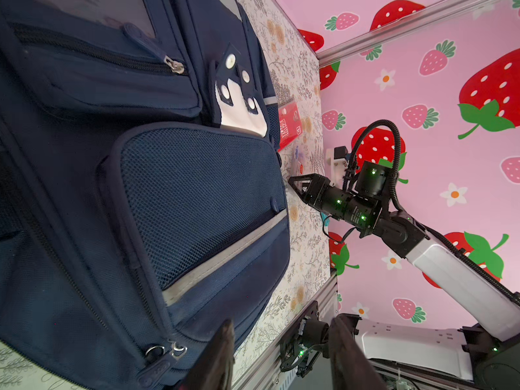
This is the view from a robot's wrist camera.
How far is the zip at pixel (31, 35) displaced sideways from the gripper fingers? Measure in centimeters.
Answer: 13.3 to the left
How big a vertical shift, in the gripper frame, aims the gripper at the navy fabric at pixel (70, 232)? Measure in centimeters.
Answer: 2.4 up
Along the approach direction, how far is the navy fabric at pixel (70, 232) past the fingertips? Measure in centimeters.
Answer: 3.7
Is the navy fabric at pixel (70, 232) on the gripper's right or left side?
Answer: left
